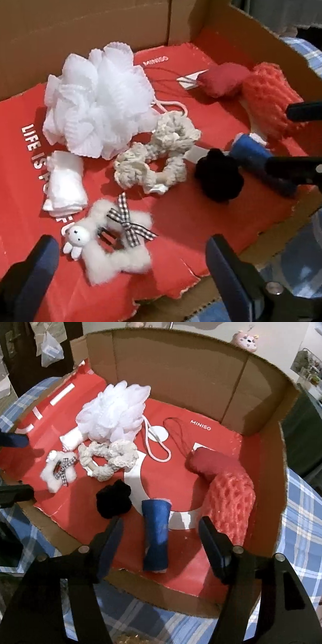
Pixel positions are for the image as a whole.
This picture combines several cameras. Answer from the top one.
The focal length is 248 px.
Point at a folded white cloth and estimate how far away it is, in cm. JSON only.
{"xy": [66, 189], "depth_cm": 17.9}
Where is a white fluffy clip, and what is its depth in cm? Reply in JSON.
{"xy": [115, 257], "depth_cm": 16.2}
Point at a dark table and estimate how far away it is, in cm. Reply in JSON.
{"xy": [293, 2], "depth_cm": 60.2}
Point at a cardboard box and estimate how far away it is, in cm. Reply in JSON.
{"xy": [50, 27], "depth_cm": 20.9}
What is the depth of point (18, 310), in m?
0.067
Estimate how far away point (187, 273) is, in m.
0.161
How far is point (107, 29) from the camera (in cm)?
24.4
